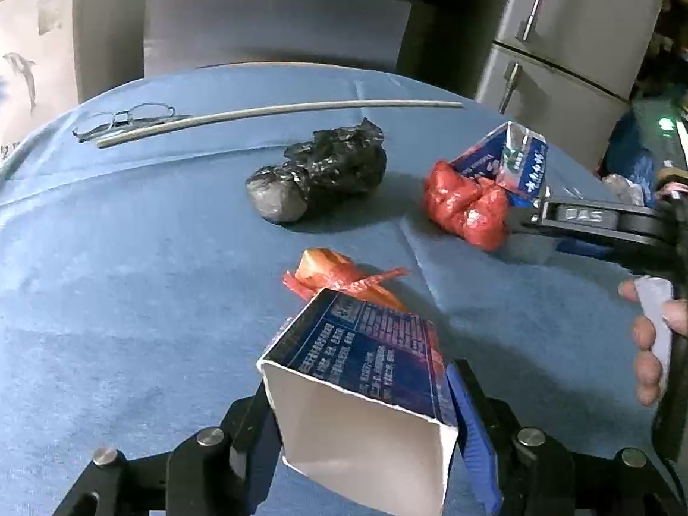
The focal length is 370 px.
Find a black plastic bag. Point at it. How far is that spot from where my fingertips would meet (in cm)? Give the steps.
Where the fingertips would meet: at (364, 367), depth ≈ 13.1 cm
Black plastic bag: at (332, 167), depth ≈ 24.2 cm
Ahead = object depth - fingertip depth = 24.2 - 13.1 = 11.1 cm
Right of the fingertips ≈ -2.2 cm
Down from the fingertips ≈ -10.6 cm
Distance = √(ahead² + right² + down²) = √(11.1² + (-2.2)² + (-10.6)²) = 15.5 cm
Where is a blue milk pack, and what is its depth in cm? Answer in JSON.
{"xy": [355, 376], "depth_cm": 9.4}
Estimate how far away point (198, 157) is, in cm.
31.0
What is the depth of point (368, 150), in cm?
25.4
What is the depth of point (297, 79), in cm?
52.5
